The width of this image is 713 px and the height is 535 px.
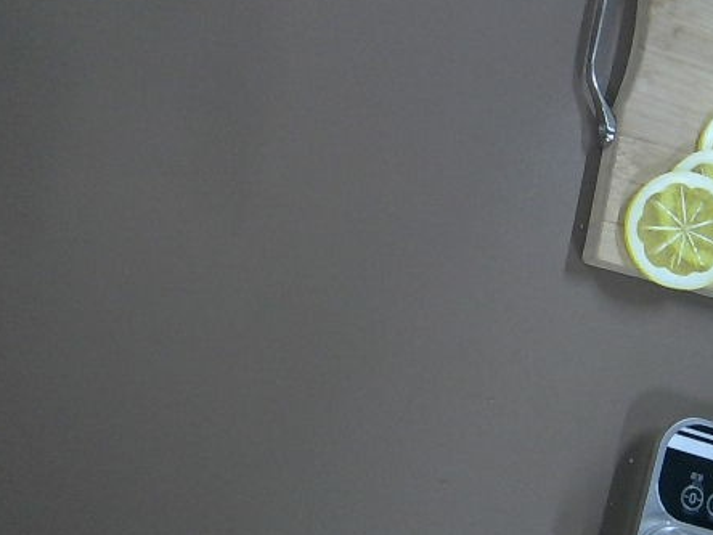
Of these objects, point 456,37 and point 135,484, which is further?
point 456,37

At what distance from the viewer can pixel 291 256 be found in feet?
1.173

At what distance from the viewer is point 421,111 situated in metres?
0.371

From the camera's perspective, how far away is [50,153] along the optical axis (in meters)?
0.348

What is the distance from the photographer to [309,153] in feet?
1.190

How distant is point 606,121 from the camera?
0.371 meters

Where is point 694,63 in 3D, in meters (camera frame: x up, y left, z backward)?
(0.104, -0.172, -0.373)

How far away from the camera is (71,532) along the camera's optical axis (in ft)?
1.098

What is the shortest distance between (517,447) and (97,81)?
26.3 centimetres

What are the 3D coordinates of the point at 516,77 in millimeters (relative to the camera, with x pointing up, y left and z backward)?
(96, -81, -379)

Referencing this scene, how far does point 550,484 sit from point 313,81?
0.753ft

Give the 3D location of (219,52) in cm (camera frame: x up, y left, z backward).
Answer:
(10.1, 6.4, -36.1)

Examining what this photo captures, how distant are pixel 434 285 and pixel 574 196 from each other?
0.087 metres

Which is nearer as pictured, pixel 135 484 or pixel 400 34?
pixel 135 484

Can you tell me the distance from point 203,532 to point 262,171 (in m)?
0.169

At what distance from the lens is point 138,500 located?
339 mm

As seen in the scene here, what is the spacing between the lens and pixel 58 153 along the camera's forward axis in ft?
1.143

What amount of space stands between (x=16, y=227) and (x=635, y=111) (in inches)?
11.63

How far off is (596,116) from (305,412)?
20.9 centimetres

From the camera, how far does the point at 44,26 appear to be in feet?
1.157

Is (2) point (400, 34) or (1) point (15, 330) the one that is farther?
(2) point (400, 34)
